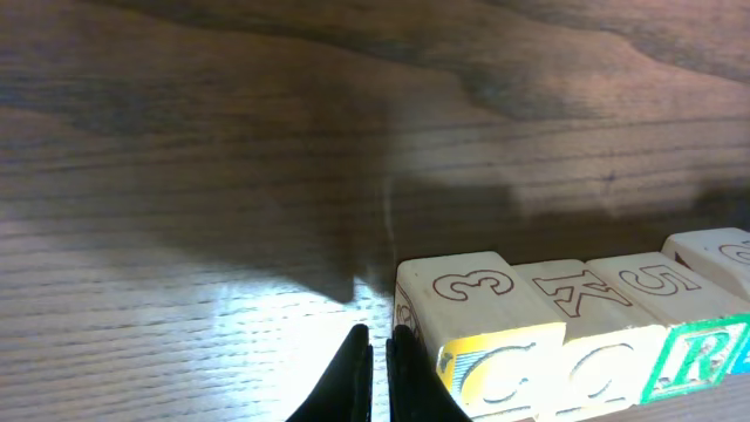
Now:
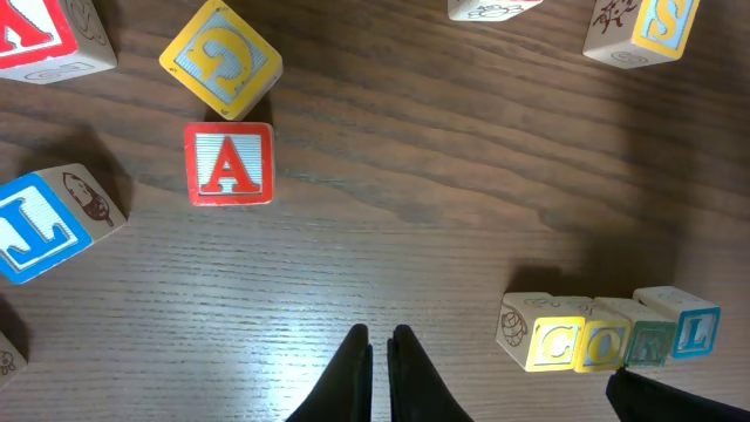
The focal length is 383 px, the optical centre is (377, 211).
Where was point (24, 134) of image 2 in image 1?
out of view
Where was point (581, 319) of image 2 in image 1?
[557, 326]
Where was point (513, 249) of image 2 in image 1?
[408, 172]
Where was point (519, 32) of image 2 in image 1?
out of view
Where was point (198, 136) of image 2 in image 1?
out of view
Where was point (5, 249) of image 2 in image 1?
out of view
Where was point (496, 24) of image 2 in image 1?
out of view
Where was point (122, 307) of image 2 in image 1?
out of view
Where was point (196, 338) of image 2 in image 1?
out of view
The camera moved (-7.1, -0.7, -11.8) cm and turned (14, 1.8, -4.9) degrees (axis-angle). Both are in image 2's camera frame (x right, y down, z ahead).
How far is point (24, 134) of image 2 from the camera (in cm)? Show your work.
Match in image 1: out of view, so can't triangulate
Depth ≈ 14.7 cm
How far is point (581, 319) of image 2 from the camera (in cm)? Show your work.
Match in image 1: (557, 326)
Lens distortion: small
With the camera's turn undone = (557, 326) rotated by (-14, -1.8, 4.9) degrees = (547, 453)
Disparity in y = 453 - 319 = 134 px
Pixels from centre = 453 - 211 = 242 px
Depth = (focal length * move down - pixels from centre * move ahead) / disparity = (383 * (-0.7) - 242 * (-11.8)) / 134 = (-268.1 - (-2855.6)) / 134 = 2587.5 / 134 = 19.3 cm
